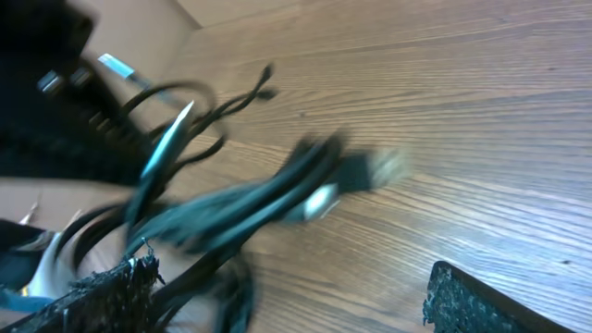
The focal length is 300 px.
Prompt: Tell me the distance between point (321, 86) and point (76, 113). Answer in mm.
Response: 454

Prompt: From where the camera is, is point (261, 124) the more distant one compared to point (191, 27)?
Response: No.

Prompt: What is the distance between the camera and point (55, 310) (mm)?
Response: 60

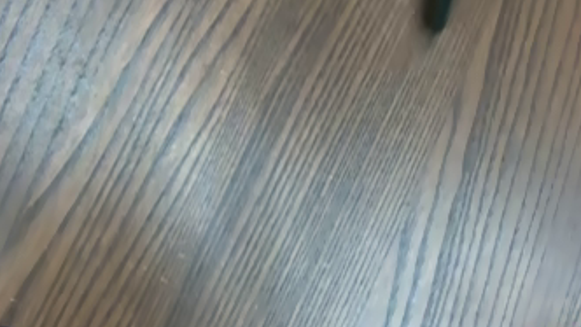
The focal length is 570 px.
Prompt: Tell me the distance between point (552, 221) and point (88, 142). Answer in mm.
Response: 248

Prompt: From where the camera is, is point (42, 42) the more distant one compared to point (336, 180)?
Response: No.

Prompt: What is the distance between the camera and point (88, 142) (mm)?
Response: 246

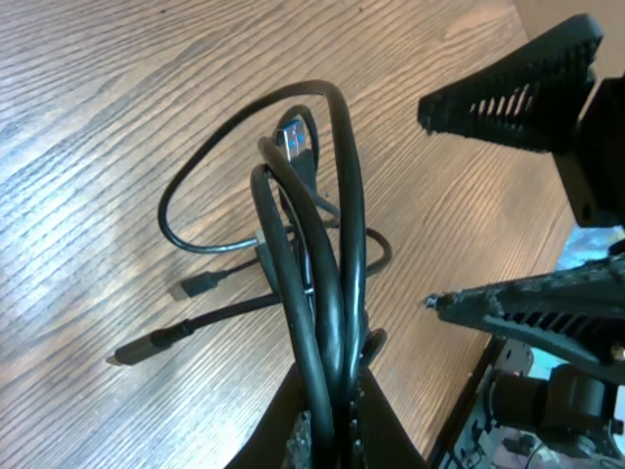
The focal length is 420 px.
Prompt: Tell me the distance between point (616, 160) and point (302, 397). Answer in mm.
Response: 172

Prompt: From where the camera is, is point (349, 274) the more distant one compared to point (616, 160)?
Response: No.

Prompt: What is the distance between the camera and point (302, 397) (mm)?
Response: 76

